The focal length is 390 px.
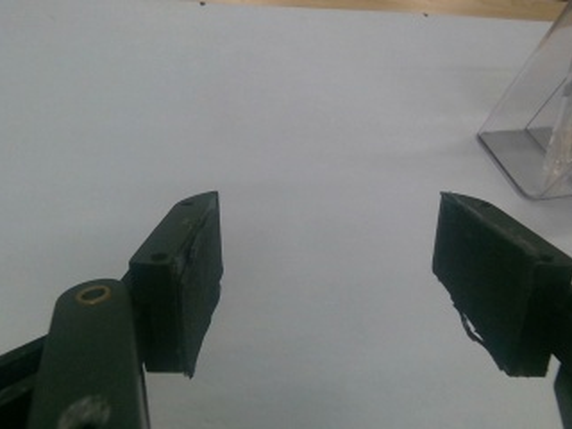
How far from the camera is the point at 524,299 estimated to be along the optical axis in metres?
0.071

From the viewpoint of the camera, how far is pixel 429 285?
17.6 cm

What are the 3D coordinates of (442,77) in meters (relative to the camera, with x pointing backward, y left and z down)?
(-0.294, -0.119, -0.104)

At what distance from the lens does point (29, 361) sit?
0.206 feet

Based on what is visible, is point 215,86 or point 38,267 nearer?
point 38,267

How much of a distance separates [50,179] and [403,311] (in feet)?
0.554

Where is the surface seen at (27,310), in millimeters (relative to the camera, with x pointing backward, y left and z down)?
(-141, 94, 35)

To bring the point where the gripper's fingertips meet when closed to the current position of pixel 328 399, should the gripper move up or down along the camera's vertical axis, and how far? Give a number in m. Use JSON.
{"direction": "down", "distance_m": 0.064}

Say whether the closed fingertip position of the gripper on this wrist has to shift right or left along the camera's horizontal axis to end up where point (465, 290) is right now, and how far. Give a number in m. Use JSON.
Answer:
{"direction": "right", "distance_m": 0.032}

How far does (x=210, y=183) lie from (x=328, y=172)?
0.063 metres

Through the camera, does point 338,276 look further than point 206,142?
No

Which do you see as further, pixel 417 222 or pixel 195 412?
pixel 417 222

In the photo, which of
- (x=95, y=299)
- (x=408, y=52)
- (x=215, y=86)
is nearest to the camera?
(x=95, y=299)

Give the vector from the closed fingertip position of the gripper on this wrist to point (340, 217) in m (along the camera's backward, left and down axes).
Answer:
(-0.081, -0.016, -0.001)

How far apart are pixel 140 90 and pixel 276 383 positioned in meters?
0.179

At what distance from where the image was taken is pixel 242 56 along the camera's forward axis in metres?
0.266

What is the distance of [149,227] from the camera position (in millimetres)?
171

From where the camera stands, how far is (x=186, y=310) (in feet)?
0.244

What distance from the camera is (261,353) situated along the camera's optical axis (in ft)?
0.477

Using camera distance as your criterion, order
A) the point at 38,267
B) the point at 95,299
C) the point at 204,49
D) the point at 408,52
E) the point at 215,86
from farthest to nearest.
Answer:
the point at 408,52 > the point at 204,49 > the point at 215,86 > the point at 38,267 > the point at 95,299

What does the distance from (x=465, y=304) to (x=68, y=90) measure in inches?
8.90

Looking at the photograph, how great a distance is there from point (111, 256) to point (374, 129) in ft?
0.542

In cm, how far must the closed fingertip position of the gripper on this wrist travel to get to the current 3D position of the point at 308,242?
6.9

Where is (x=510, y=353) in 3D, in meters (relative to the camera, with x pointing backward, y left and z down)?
(-0.075, -0.044, 0.027)

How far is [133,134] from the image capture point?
0.668ft

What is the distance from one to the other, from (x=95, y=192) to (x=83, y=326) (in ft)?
0.435

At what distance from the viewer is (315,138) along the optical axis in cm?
22.5
